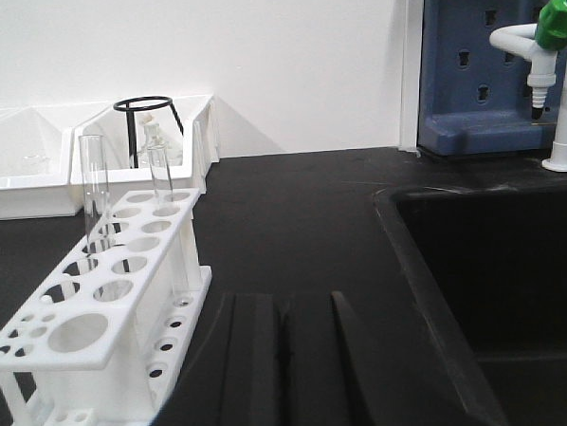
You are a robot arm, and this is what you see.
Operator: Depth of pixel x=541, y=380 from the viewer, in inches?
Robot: 26.6 inches
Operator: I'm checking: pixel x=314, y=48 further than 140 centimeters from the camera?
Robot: no
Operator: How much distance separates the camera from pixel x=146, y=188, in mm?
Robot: 613 millimeters
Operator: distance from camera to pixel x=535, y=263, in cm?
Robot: 65.7 centimeters
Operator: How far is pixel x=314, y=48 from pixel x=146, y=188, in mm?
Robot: 354 millimeters
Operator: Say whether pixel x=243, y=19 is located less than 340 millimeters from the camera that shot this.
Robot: no
